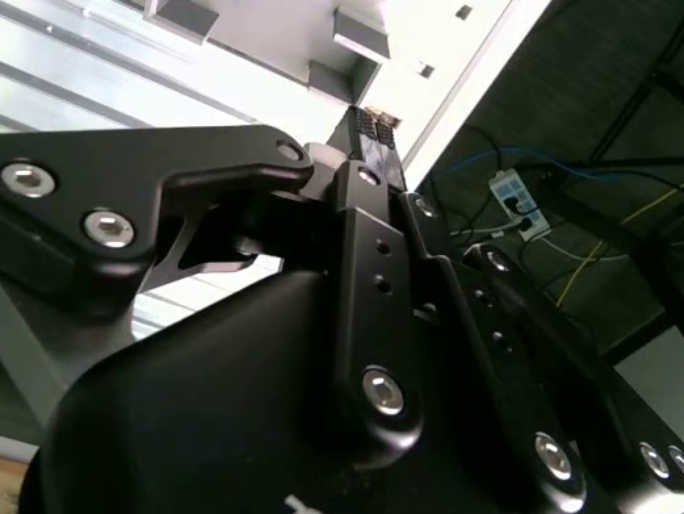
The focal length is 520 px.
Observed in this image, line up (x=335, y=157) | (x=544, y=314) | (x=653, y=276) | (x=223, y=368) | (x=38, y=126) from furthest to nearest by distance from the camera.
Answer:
(x=653, y=276)
(x=38, y=126)
(x=335, y=157)
(x=544, y=314)
(x=223, y=368)

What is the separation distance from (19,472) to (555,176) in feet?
4.401

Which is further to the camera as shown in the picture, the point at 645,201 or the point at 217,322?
the point at 645,201

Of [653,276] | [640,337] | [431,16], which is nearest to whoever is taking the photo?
[431,16]

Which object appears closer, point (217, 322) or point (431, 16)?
point (217, 322)

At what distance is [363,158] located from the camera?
0.145m

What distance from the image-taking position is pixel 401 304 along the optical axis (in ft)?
0.295

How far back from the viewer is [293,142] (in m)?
0.121

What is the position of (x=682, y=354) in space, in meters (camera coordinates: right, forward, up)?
(1.005, 1.573, -0.287)

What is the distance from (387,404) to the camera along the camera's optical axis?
70 mm

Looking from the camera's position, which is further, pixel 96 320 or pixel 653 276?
pixel 653 276

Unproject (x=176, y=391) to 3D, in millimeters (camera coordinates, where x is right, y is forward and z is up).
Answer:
(-20, 64, -16)

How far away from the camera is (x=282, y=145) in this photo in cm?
11.9

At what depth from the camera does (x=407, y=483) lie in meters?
0.070

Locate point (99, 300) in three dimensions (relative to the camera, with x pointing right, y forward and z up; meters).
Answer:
(-0.034, 0.072, -0.006)

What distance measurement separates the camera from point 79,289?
7.0 centimetres

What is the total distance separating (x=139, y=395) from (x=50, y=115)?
0.350 meters

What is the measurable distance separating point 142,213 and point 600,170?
1.295m

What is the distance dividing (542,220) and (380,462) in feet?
4.763

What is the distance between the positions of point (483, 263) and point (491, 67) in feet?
0.772

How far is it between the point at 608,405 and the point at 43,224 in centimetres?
10.3

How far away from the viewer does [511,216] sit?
1.408 m

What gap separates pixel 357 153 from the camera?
148 mm
